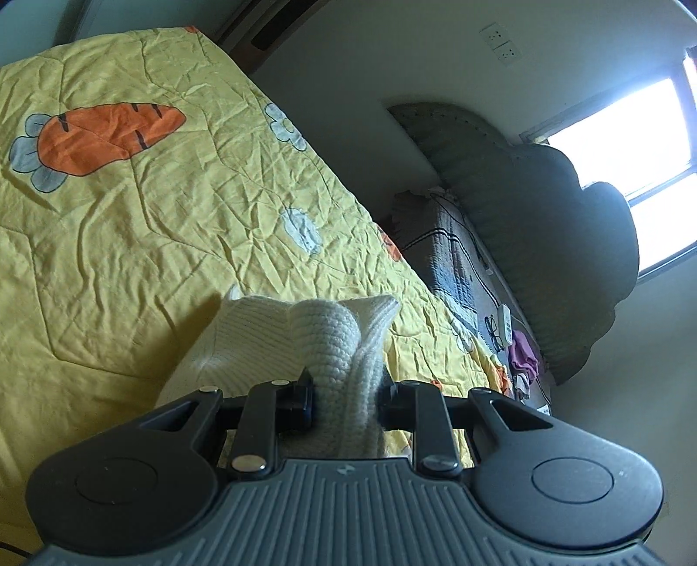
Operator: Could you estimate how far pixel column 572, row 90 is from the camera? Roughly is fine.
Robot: I'd estimate 0.87 m.
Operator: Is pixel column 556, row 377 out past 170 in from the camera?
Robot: No
